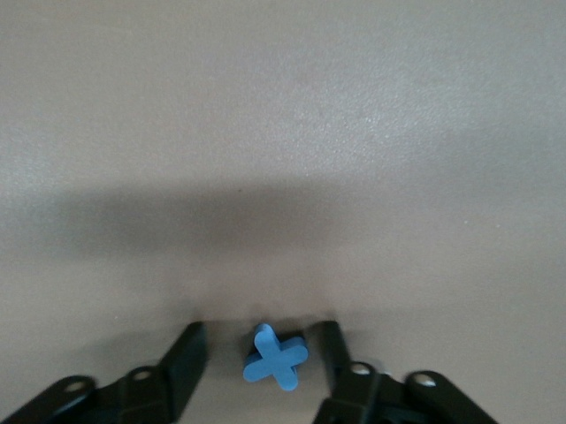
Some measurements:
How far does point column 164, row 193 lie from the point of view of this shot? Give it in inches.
5.6 in
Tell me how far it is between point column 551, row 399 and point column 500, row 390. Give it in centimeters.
2.3 cm
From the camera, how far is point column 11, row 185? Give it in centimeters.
14.0 cm
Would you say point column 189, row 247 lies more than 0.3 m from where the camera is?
No
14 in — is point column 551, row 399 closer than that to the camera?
Yes
